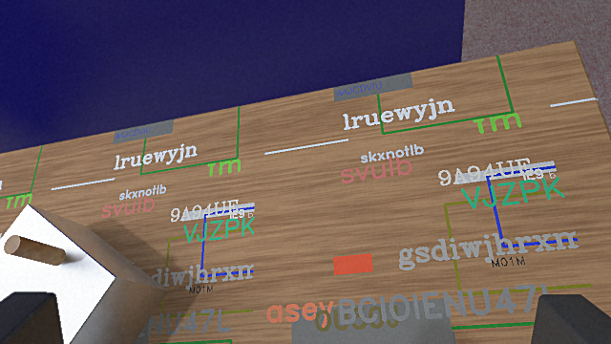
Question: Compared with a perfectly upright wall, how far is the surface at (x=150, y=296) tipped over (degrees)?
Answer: 0 degrees

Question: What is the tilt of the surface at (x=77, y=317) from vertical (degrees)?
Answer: 90 degrees

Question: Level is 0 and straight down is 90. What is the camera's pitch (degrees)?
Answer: 61 degrees

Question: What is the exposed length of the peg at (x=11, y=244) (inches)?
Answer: 1 inch

